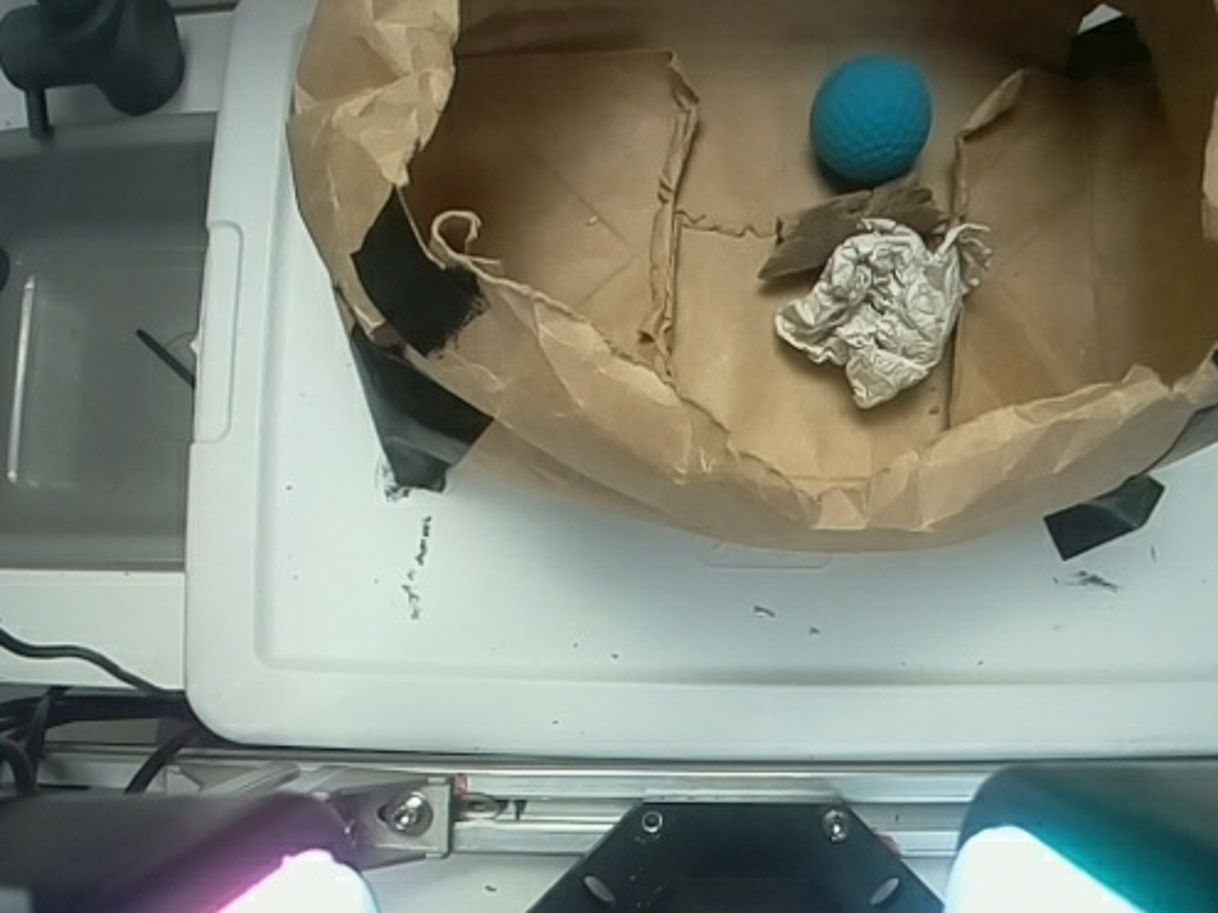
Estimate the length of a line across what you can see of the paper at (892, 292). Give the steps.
Actual size ≈ 4.5 cm
Opposite edges: (839, 246), (945, 338)
Size in the image = √((945 − 839)² + (338 − 246)²) = 140 px
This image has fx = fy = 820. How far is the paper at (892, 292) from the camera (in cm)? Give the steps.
Distance = focal length × actual size / size in the image = 820 × 4.5 / 140 = 26.4 cm
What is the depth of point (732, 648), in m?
0.279
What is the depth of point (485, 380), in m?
0.177
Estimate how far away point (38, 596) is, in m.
0.300
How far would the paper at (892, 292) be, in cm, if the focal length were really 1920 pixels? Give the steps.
Distance = focal length × actual size / size in the image = 1920 × 4.5 / 140 = 61.7 cm
